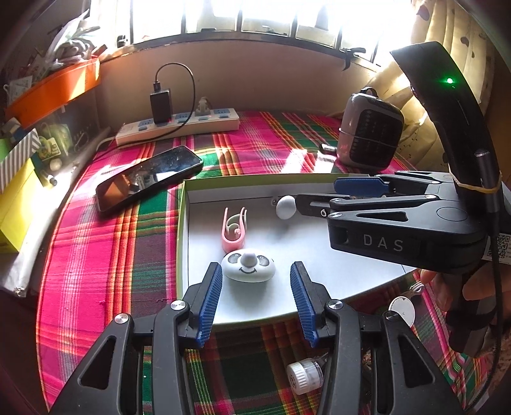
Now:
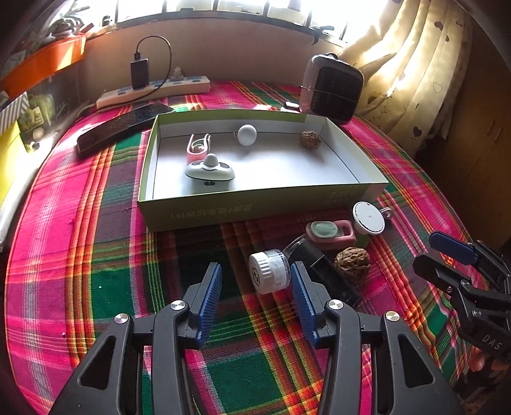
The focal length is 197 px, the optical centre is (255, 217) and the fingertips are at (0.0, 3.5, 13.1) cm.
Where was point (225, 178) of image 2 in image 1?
[265, 279]
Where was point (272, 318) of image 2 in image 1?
[302, 405]
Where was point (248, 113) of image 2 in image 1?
[286, 177]
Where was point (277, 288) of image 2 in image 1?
[311, 389]
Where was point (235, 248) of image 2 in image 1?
[275, 350]
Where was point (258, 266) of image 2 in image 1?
[295, 377]
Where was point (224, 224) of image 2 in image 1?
[265, 326]
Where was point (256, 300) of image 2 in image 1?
[291, 394]
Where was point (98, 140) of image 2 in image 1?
[119, 199]
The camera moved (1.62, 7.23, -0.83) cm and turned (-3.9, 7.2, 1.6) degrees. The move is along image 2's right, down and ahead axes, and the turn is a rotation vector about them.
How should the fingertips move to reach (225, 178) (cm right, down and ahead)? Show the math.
In image 1: (265, 279)
Lens distortion: small
Corrected for the turn = (265, 279) rotated by (3.9, -7.2, -1.6) degrees = (242, 265)
Shift in y = 265 - 178 = 87 px
Pixels from centre = 265 - 217 = 48 px
Depth = (focal length * move down - pixels from centre * move ahead) / shift = (197 * 7.23 - 48 * (-0.83)) / 87 = (1424.31 - (-39.84)) / 87 = 1464.15 / 87 = 16.8 cm
Right of the camera = (x - centre x) * depth / focal length = (225 - 255) * 16.8 / 197 = -2.6 cm
Down from the camera = (y - centre y) * depth / focal length = (178 - 217) * 16.8 / 197 = -3.3 cm
From the fingertips = (right, down, depth) - fingertips = (-2.6, -3.3, 16.8) - (0.0, 3.5, 13.1) = (-2.6, -6.8, 3.7) cm
Between the fingers? no
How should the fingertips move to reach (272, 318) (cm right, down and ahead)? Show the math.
In image 1: (302, 405)
Lens distortion: too large to triangulate
Depth by eye: about 11.8 cm
Right of the camera: about 1.1 cm
Down from the camera: about 6.7 cm
From the fingertips = (right, down, depth) - fingertips = (1.1, 6.7, 11.8) - (0.0, 3.5, 13.1) = (1.1, 3.2, -1.3) cm
Between the fingers? no
